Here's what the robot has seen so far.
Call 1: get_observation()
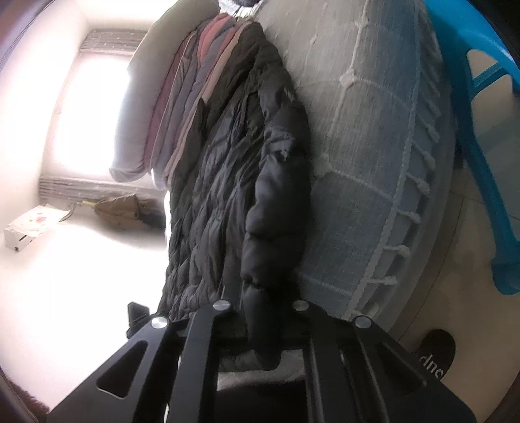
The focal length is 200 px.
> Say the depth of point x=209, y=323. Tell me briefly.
The camera is 71 mm from point x=209, y=323.
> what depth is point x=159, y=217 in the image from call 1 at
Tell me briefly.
Estimated at 2319 mm.
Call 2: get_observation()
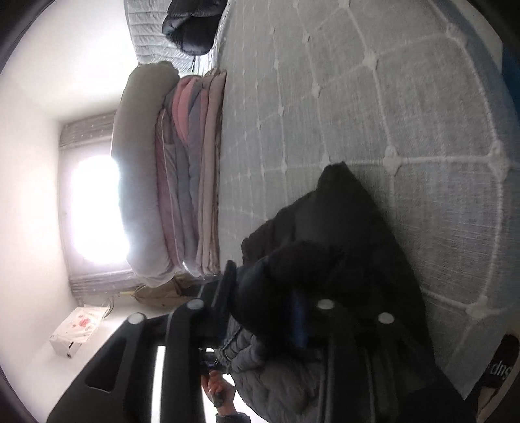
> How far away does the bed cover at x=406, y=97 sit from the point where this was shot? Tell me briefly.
The depth is 75 mm.
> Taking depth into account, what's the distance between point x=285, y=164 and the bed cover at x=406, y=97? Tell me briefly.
About 164 mm apart.
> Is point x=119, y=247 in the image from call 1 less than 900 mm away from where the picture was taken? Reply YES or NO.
NO
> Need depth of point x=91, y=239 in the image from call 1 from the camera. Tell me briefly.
I'd estimate 1744 mm.
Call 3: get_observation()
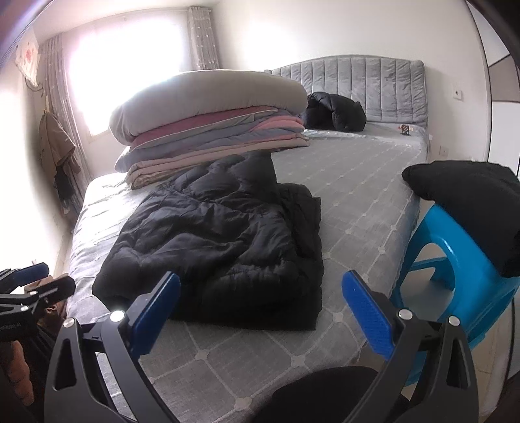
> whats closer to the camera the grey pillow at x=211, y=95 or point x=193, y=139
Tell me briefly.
The grey pillow at x=211, y=95 is in front.
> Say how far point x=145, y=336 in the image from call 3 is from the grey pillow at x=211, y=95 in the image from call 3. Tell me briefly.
Estimated: 895 mm.
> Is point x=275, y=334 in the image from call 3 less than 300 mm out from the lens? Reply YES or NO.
YES
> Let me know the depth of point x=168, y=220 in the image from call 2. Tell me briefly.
It's roughly 721 mm from the lens.
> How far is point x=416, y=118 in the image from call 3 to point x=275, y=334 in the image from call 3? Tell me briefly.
I'd say 1772 mm.
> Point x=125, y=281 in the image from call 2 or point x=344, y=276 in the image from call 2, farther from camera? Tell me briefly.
Probably point x=125, y=281 in the image from call 2.
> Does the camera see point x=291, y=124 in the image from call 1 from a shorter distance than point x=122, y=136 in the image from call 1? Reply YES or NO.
YES
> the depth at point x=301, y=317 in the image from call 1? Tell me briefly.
Looks like 77 mm.
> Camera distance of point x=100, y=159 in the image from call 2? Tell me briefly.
That's 2036 mm.
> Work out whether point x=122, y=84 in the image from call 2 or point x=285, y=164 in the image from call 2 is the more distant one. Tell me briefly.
I think point x=122, y=84 in the image from call 2.
